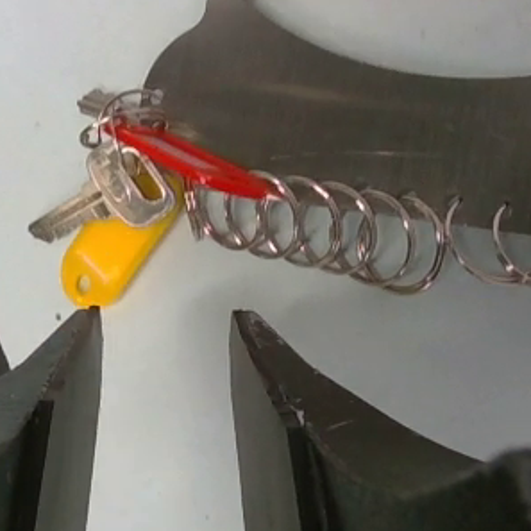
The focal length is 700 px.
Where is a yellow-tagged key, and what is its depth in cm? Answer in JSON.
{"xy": [109, 251], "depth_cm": 18.8}
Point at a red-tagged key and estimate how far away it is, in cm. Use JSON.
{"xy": [168, 151], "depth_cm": 16.7}
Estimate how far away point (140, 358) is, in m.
0.195
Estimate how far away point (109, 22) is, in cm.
20.1
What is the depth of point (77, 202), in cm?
20.2
